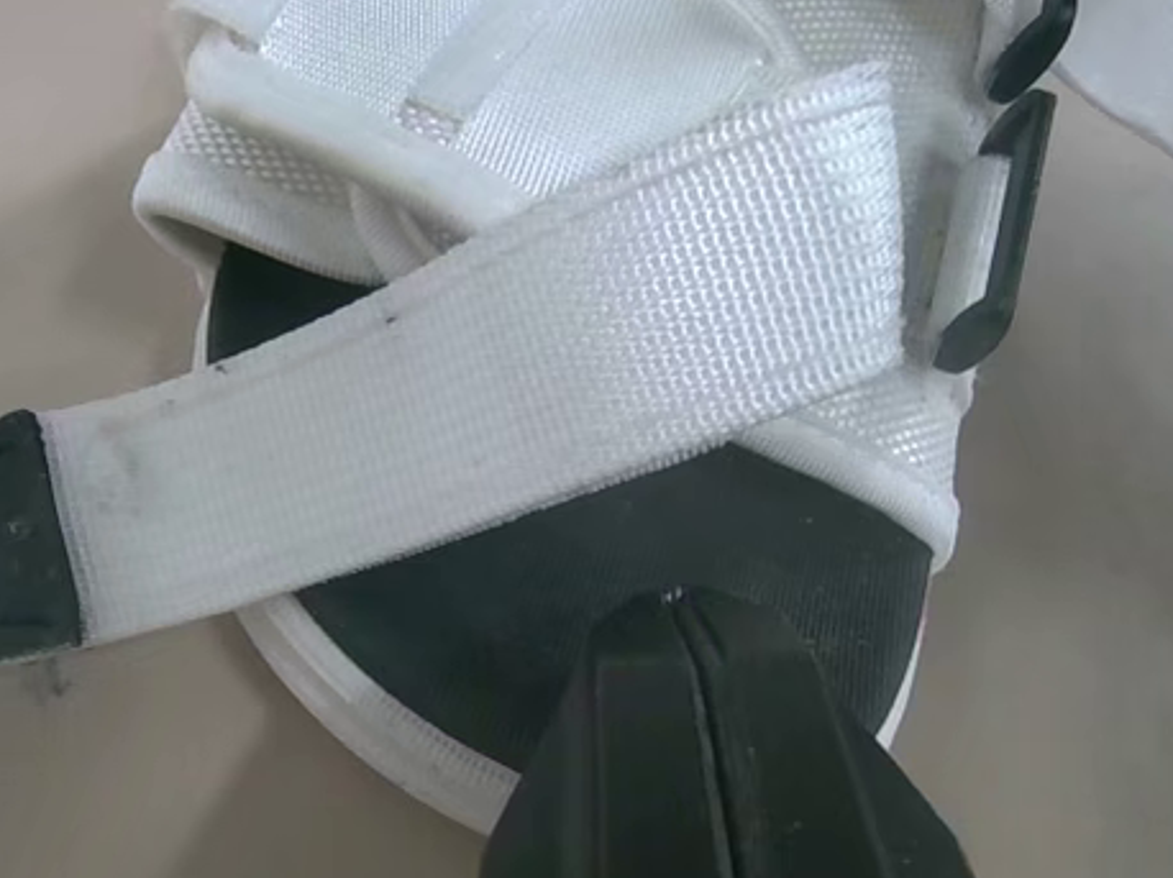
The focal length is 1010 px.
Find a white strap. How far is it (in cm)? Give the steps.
Location: (710, 287)
Opposite edges: (72, 556), (896, 205)
Size in pixels = sqrt((896 - 72)^2 + (556 - 205)^2) = 896 px
True size: about 8.3 cm
Distance from the camera = focal length * true size / size in pixels = 1010 * 8.3 / 896 = 9.4 cm
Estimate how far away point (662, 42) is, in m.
0.112
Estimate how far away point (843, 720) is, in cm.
6.8
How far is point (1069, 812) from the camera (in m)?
0.127
